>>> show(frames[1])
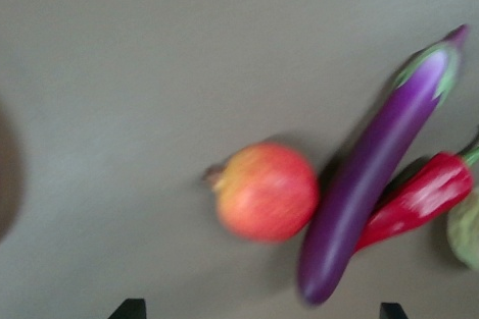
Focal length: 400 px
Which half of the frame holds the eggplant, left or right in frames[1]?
right
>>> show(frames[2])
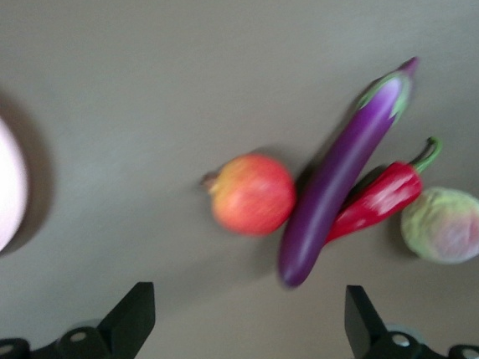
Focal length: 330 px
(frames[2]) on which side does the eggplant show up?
right
